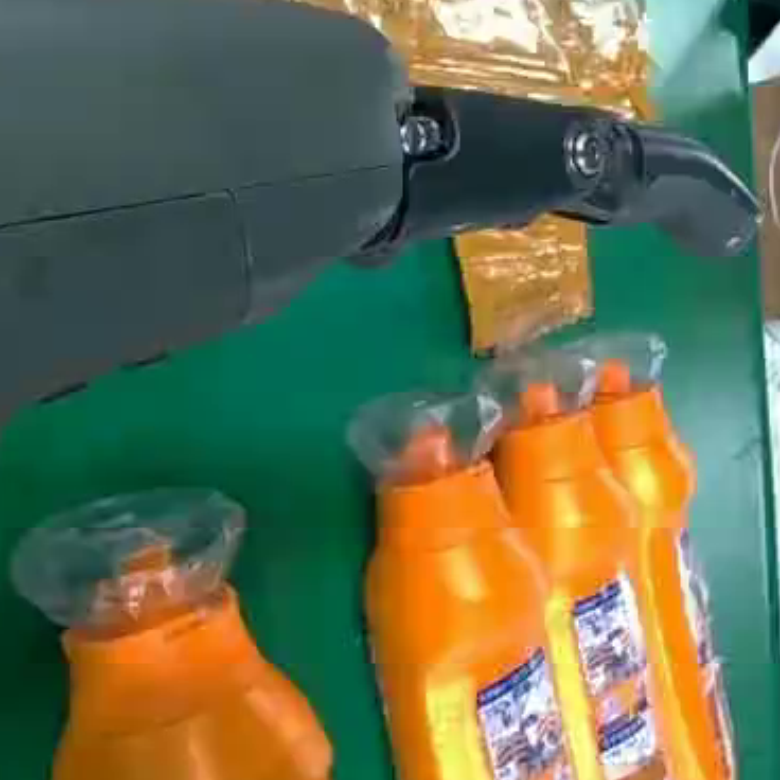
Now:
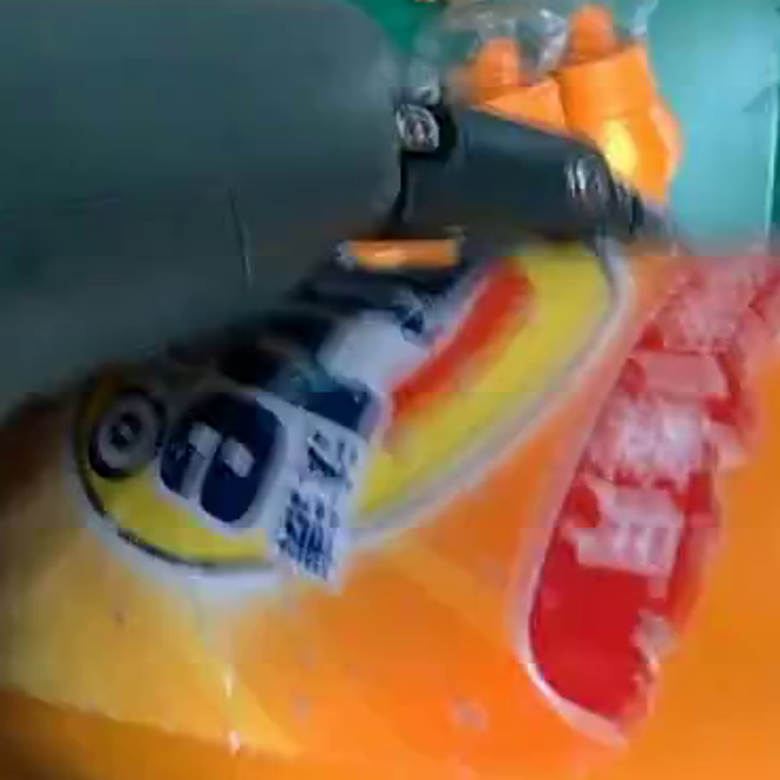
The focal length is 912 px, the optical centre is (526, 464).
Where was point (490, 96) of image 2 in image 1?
[534, 422]
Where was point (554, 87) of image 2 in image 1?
[589, 418]
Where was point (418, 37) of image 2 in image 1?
[473, 378]
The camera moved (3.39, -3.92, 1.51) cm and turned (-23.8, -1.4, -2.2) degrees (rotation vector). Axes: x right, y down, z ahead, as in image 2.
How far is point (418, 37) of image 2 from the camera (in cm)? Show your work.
Match in image 1: (473, 378)
Lens distortion: small
Without the rotation = (473, 378) rotated by (23.8, 1.4, 2.2) degrees = (502, -47)
Disparity in x = 502 - 418 = 84 px
Pixels from centre = 502 - 526 = -24 px
Depth = (focal length * move right - pixels from centre * move ahead) / disparity = (912 * 3.39 - (-24) * 1.51) / 84 = (3091.68 - (-36.24)) / 84 = 3127.92 / 84 = 37.2 cm
